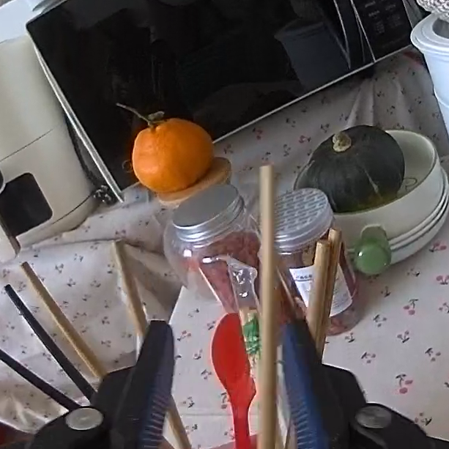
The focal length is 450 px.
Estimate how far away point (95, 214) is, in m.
0.642
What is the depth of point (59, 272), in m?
0.577
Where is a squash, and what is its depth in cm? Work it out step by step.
Pixel: (172, 151)
Edges: (132, 152), (212, 151)
Size in pixels = sqrt((212 - 132)^2 + (152 - 151)^2) = 80 px
Real size ≈ 7.9 cm
Distance = focal length * real size / size in pixels = 450 * 7.9 / 80 = 44.4 cm
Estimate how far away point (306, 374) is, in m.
0.095
